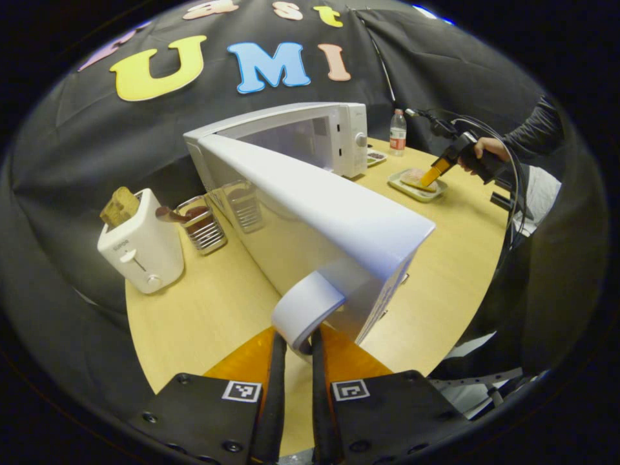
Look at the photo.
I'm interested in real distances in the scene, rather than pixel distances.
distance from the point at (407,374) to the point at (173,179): 29.7 in
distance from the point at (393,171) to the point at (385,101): 32.4 in
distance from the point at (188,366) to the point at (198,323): 3.9 in
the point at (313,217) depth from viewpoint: 3.9 in
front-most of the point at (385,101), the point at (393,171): The point at (393,171)
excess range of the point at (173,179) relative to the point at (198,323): 10.0 in
